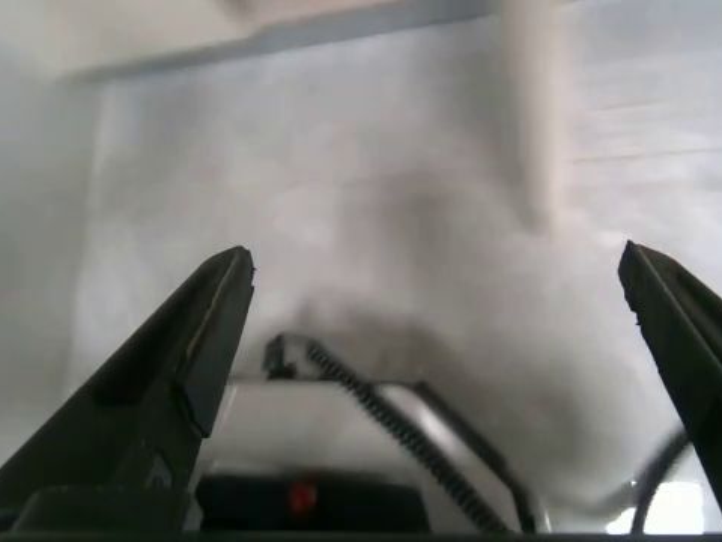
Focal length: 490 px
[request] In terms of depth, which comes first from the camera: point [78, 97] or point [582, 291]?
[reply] Point [582, 291]
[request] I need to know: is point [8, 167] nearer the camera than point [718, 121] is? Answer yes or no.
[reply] No
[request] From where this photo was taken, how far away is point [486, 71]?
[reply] 0.774 metres
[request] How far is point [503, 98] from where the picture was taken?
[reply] 0.753 metres
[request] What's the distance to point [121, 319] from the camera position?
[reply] 0.962 metres
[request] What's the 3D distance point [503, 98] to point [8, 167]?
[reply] 0.872 metres
